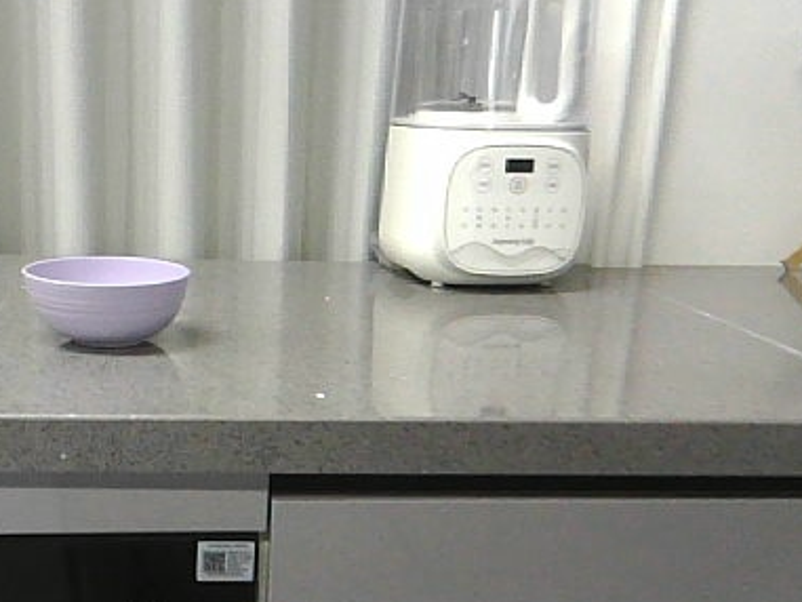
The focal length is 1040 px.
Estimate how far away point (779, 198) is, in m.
1.310
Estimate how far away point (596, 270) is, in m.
1.279
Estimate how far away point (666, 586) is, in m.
0.770
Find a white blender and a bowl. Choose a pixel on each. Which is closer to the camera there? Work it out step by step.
White blender: pixel (491, 133), depth ≈ 107.9 cm
Bowl: pixel (104, 299), depth ≈ 79.9 cm
Depths: 79.9 < 107.9
Closer: bowl
